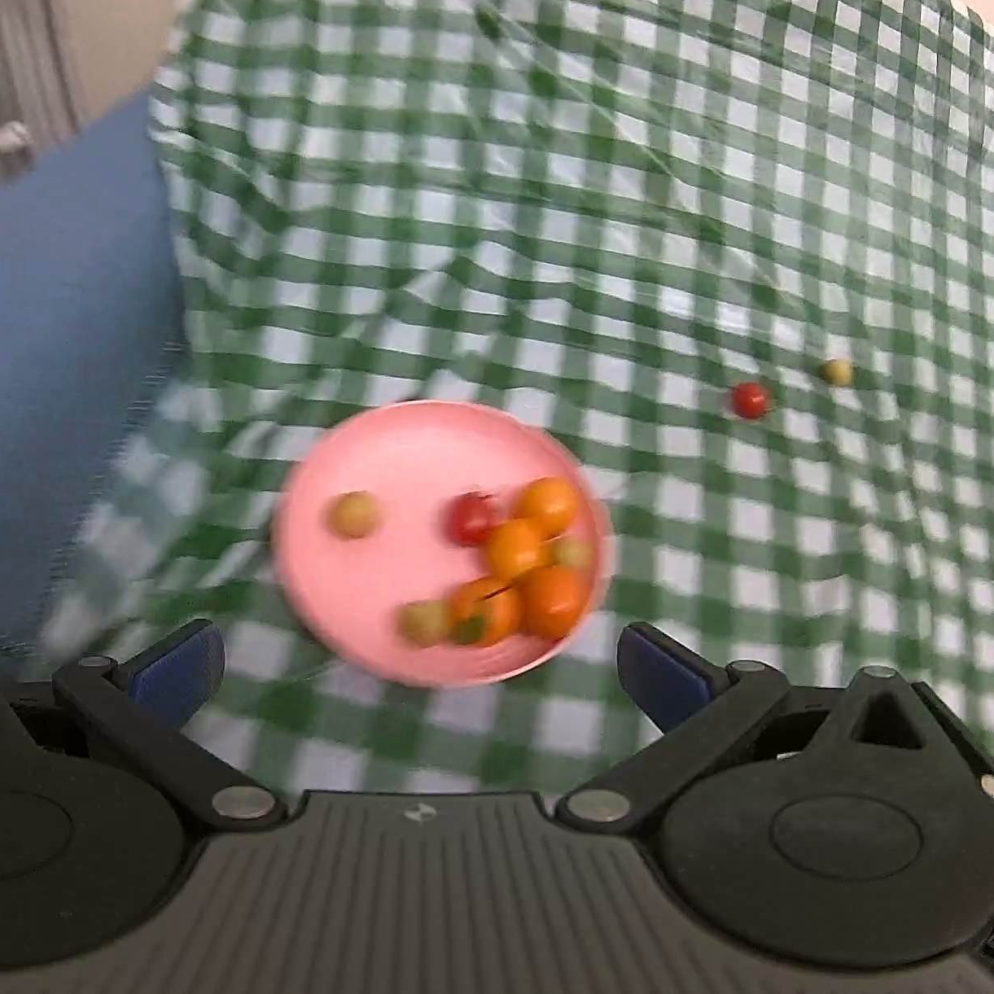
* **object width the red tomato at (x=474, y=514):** 0.030 m
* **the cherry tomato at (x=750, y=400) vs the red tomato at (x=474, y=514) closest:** the red tomato
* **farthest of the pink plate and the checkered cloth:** the checkered cloth
